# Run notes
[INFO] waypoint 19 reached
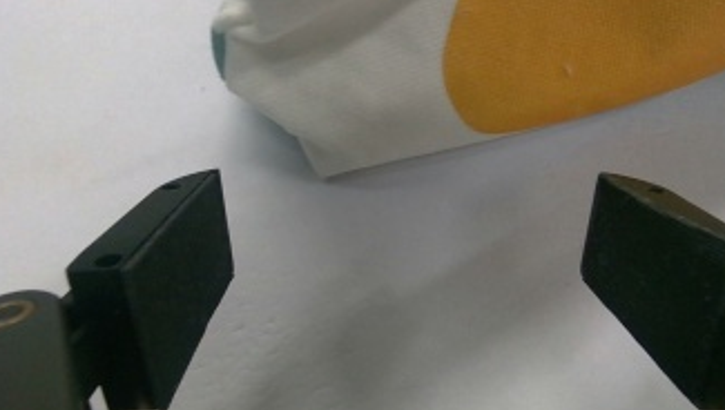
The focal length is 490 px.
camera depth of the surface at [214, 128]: 18.2 cm.
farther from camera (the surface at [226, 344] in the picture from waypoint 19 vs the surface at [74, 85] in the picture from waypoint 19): The surface at [74, 85] in the picture from waypoint 19.
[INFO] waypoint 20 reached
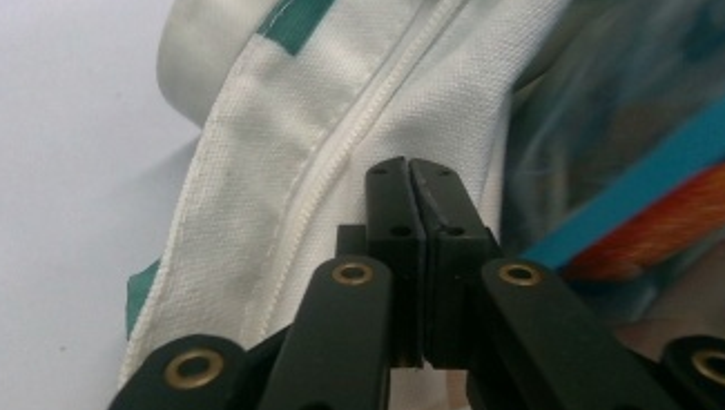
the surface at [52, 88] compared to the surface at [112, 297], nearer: The surface at [112, 297].
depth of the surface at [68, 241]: 15.9 cm.
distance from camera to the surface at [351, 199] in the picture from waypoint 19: 16.5 cm.
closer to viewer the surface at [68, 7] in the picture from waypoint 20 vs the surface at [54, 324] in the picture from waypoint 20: The surface at [54, 324] in the picture from waypoint 20.
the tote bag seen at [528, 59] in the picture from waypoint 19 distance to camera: 13.2 cm.
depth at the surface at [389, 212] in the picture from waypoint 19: 16.2 cm.
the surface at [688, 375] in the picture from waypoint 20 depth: 6.0 cm.
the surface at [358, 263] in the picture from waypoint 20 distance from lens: 7.6 cm.
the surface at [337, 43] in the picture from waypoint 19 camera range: 13.4 cm.
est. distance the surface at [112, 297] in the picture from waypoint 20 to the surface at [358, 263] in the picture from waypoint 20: 11.1 cm.
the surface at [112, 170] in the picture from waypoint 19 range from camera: 17.1 cm.
